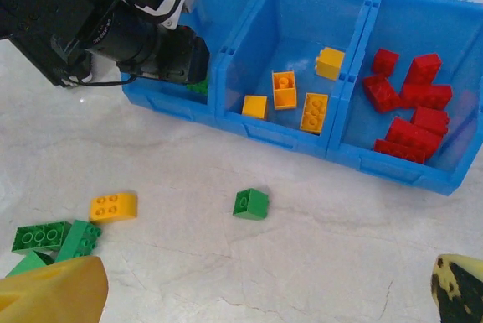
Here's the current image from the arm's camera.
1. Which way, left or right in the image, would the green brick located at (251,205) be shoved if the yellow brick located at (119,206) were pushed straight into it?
right
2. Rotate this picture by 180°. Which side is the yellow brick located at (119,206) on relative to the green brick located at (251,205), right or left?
right
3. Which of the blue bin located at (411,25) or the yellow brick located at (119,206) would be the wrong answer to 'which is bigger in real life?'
the yellow brick
